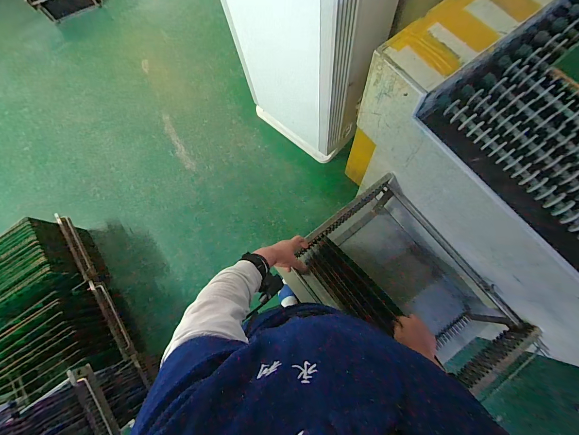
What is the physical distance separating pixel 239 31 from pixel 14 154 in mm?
1861

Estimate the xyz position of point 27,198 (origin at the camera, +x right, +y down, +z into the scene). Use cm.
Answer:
(-170.3, -12.5, 185.3)

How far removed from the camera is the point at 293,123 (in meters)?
1.641

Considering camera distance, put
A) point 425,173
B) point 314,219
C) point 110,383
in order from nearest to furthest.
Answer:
point 425,173
point 110,383
point 314,219

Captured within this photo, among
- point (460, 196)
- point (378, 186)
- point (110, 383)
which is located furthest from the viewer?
point (110, 383)

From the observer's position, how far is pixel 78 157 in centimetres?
191.5

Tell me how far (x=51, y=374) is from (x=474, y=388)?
5.343ft

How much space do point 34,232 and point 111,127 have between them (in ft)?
3.014

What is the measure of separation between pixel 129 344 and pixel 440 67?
1571 mm

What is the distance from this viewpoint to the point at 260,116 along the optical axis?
1863 millimetres

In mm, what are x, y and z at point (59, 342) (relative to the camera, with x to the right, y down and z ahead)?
(-1005, 545, 1248)

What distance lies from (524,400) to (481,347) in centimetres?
12.9

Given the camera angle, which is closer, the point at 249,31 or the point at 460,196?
the point at 460,196

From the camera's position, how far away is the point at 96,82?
6.886ft

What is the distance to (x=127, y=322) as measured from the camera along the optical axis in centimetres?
155.2

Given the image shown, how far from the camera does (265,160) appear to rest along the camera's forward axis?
177.5cm

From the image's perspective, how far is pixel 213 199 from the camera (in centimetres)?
171.4

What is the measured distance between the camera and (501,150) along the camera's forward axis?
0.590m

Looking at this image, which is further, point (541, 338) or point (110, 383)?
point (110, 383)

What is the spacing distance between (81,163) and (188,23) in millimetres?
1379

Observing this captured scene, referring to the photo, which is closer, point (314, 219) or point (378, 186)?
point (378, 186)

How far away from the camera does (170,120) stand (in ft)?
6.284

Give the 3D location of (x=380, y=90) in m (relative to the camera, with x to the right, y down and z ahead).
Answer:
(0.206, -0.287, 0.646)
